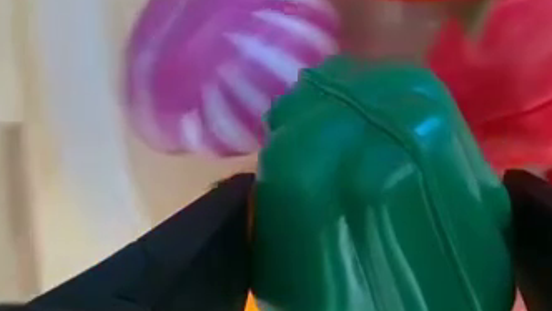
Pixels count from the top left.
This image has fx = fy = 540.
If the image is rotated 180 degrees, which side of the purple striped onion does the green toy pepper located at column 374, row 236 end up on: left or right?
Left
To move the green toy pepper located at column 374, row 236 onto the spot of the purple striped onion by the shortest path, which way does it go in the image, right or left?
Left
